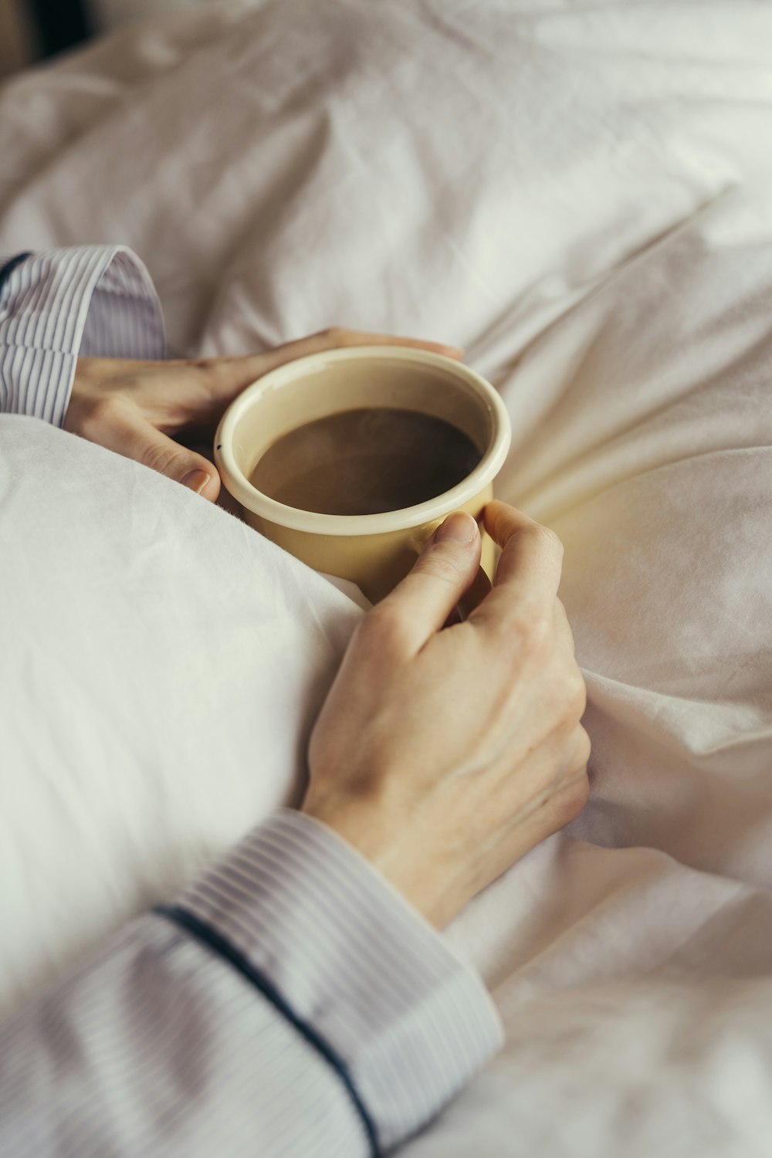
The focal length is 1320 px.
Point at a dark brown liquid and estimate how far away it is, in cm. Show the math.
Position in the image: (365, 461)
Endpoints: (252, 477), (478, 452)
Size in pixels = √((478 − 252)² + (477 − 452)²) = 227 px
Physical size ≈ 7.8 cm
Distance = focal length × physical size ÷ size in pixels = 1320 × 7.8 ÷ 227 = 45.4 cm
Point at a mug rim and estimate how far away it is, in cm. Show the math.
Position in the image: (384, 516)
Endpoints: (215, 461), (510, 438)
Size in pixels = √((510 − 215)² + (461 − 438)²) = 296 px
Physical size ≈ 9.1 cm
Distance = focal length × physical size ÷ size in pixels = 1320 × 9.1 ÷ 296 = 40.6 cm
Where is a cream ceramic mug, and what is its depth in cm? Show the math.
Position in the image: (358, 391)
Endpoints: (221, 472), (510, 435)
Size in pixels = √((510 − 221)² + (472 − 435)²) = 291 px
Physical size ≈ 9.5 cm
Distance = focal length × physical size ÷ size in pixels = 1320 × 9.5 ÷ 291 = 43.1 cm
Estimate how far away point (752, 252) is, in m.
0.47
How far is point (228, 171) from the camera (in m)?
0.54
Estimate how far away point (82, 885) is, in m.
0.35
